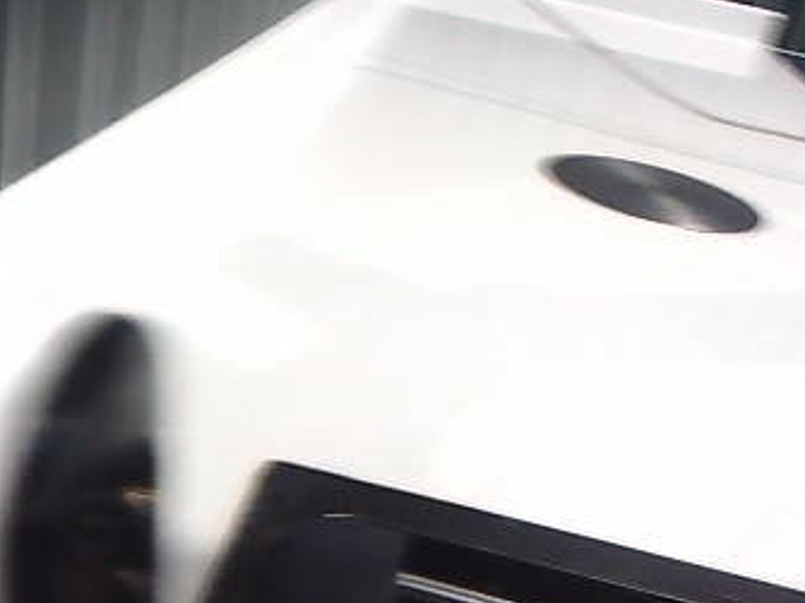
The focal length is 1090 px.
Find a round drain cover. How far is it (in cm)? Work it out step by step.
Position in the image: (640, 190)
Opposite edges: (546, 166), (758, 219)
Apparent span = √((758 − 546)² + (219 − 166)²) = 219 px
True span ≈ 15.6 cm
Distance = focal length × true span ÷ apparent span = 1090 × 15.6 ÷ 219 = 77.6 cm
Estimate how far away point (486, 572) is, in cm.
34.3
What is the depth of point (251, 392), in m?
0.417
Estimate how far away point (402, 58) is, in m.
0.978
